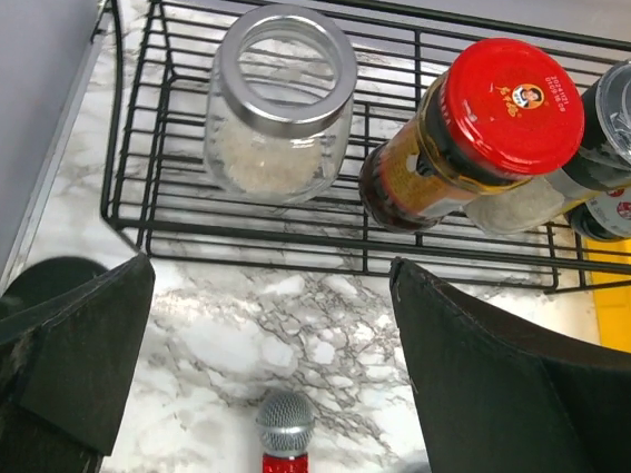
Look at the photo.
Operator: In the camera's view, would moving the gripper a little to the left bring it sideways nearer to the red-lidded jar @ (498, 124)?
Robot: No
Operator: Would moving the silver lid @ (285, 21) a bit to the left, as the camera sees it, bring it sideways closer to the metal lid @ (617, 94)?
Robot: No
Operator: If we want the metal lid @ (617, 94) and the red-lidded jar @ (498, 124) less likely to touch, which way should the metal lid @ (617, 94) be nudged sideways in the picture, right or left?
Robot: Right
